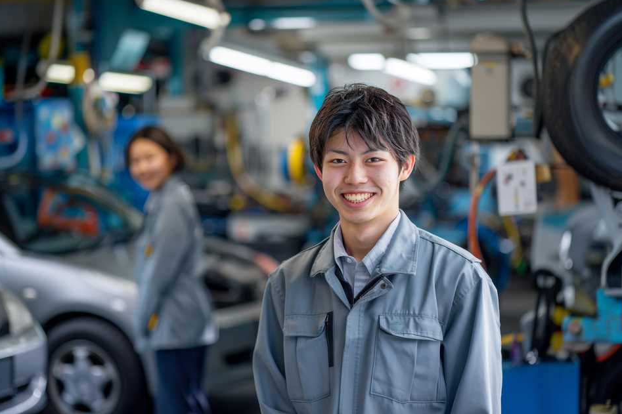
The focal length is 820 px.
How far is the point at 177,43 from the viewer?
34.3 feet

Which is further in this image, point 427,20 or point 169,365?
point 427,20

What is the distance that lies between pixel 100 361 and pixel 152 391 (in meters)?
0.37

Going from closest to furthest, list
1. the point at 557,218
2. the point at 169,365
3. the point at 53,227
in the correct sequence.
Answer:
the point at 169,365 < the point at 53,227 < the point at 557,218

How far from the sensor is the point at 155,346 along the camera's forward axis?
13.0ft

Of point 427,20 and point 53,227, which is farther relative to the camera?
point 427,20

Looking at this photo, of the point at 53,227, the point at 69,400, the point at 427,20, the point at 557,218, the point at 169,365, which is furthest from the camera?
the point at 557,218

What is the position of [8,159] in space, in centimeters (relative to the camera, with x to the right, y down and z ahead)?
(-315, -50, 846)

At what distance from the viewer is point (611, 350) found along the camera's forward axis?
12.1ft

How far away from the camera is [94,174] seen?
774cm

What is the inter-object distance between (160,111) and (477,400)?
1196 centimetres

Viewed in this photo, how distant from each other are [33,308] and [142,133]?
1711mm

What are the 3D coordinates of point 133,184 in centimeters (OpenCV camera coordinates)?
(-200, -26, 917)

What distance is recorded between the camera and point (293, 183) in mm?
14051

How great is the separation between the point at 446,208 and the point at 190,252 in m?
8.13

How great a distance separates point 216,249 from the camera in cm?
636

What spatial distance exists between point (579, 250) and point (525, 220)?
27.0ft

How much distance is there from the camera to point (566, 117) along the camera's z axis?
328cm

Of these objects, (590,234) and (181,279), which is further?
(590,234)

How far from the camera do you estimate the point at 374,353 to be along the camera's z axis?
6.29 feet

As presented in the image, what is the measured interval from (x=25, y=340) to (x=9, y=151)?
4744 millimetres

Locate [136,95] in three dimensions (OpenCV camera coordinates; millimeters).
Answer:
(-2657, -1698, 12383)

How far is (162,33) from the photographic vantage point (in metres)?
10.4
